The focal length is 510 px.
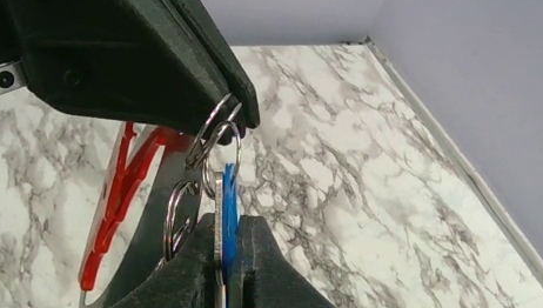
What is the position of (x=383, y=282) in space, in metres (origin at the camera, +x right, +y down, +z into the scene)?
(0.135, 0.155, 0.615)

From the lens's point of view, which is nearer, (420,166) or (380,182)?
(380,182)

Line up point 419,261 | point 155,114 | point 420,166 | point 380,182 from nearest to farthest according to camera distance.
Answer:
point 155,114
point 419,261
point 380,182
point 420,166

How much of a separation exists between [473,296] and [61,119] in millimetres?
560

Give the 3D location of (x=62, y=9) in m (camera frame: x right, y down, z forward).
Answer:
(-0.066, -0.045, 0.158)

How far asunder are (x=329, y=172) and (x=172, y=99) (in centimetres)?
57.3

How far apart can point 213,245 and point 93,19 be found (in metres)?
0.082

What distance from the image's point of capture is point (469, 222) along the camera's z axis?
73.5 cm

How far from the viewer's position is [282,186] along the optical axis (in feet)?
2.176

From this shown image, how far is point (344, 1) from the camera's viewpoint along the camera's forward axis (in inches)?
35.97

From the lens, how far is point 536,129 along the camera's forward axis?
73.4 cm

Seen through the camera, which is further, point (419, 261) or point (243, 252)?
point (419, 261)

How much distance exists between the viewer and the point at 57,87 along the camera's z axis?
0.170 meters

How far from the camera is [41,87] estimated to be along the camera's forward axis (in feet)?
0.554

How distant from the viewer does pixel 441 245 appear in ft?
2.257

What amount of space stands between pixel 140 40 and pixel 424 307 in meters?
0.562

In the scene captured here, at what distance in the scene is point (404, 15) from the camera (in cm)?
92.3

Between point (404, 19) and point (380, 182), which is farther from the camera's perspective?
point (404, 19)

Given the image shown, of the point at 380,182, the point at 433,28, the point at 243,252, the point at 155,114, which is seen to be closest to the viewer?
the point at 243,252

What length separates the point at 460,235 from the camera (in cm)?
71.2

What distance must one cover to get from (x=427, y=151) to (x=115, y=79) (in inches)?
28.10

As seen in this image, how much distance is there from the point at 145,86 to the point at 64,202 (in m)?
0.441

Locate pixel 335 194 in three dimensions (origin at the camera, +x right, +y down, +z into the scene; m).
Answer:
(0.085, 0.054, 0.684)
